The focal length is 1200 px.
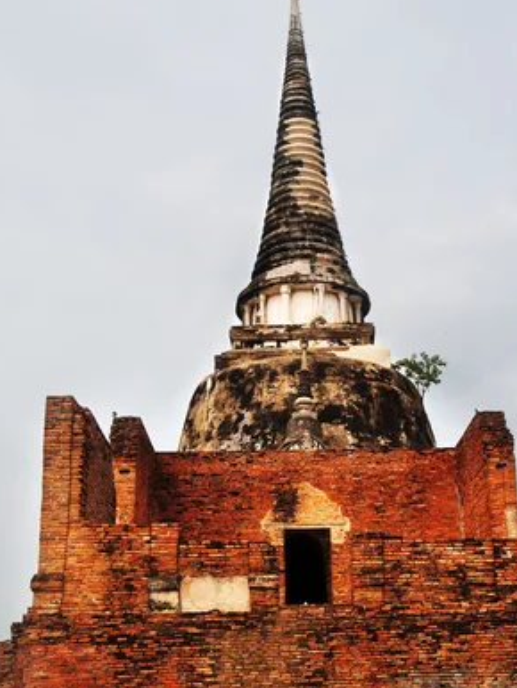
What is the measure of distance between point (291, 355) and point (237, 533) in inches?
201

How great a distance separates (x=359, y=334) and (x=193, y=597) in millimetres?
10293

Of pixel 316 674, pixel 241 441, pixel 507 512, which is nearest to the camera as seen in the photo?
pixel 316 674

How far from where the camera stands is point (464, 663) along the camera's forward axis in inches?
496

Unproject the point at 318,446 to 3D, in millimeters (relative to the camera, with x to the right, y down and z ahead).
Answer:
(904, 1552, 18088)

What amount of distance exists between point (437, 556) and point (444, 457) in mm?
3887

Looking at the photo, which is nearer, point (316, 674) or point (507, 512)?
point (316, 674)

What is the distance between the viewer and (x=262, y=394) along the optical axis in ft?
66.5

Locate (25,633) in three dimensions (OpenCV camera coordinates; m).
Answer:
(-2.51, 3.13, 12.88)

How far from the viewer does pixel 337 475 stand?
17.1 metres

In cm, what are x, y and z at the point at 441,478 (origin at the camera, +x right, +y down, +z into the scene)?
(261, 192, 1695)

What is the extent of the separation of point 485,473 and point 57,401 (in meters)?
5.45

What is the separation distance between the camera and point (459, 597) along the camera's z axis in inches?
515

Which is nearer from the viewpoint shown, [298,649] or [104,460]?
[298,649]

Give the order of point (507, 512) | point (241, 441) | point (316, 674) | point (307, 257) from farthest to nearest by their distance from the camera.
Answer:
point (307, 257), point (241, 441), point (507, 512), point (316, 674)

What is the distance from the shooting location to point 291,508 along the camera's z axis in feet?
49.7

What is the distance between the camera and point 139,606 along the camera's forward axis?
1315 centimetres

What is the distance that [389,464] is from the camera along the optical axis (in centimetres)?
1710

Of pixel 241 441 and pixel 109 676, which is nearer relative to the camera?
pixel 109 676

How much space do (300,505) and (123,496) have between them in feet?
7.36

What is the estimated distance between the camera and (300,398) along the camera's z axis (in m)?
19.1

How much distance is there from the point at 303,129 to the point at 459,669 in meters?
17.9

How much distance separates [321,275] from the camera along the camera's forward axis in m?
24.4
